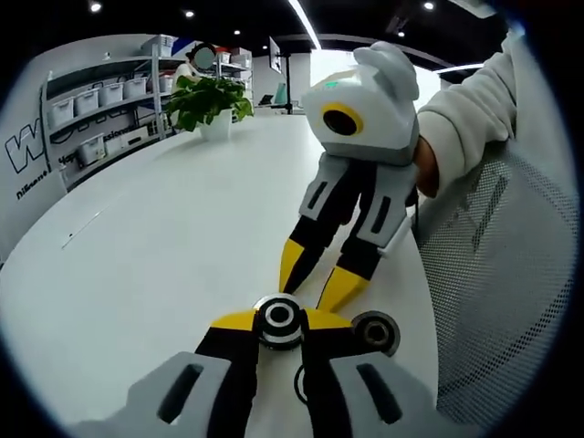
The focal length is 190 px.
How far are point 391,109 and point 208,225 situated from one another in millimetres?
236

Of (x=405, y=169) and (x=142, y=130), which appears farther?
(x=142, y=130)

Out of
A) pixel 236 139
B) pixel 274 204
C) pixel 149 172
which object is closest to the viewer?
pixel 274 204

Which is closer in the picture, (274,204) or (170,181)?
(274,204)

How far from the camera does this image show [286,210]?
0.267 metres

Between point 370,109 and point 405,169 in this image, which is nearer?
point 370,109

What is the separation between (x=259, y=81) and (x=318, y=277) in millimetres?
5854

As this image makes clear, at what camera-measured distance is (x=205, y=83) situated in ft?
1.751

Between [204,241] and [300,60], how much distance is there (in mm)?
5904

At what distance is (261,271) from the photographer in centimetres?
18.0

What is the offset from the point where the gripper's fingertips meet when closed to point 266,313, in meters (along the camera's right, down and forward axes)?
(-0.019, 0.004, 0.009)

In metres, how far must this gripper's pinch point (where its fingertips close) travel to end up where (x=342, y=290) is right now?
0.035

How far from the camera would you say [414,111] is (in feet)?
0.323

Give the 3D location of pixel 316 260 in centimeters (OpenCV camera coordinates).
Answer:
(2.3, 3.2, 16.4)

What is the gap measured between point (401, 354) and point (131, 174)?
75.0cm

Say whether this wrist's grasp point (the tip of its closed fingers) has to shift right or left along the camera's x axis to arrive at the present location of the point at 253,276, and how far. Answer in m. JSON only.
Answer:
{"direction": "left", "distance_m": 0.038}

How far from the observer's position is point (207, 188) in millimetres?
332

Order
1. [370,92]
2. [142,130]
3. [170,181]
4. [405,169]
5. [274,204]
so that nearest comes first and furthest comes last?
[370,92] → [405,169] → [274,204] → [170,181] → [142,130]

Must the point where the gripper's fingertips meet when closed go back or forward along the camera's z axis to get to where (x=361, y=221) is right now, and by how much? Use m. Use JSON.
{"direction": "forward", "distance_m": 0.020}

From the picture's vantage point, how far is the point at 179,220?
25.2 cm

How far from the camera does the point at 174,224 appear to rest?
0.242m

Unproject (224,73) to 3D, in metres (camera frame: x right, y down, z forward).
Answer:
(-1.367, -3.140, 2.975)

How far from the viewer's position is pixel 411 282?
0.531 feet

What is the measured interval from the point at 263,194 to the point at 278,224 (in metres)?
0.085

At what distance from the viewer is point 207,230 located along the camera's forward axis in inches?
9.12

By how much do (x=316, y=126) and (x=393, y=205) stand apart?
7.8 cm

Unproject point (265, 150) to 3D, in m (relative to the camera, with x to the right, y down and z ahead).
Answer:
(-0.068, -0.214, 0.534)
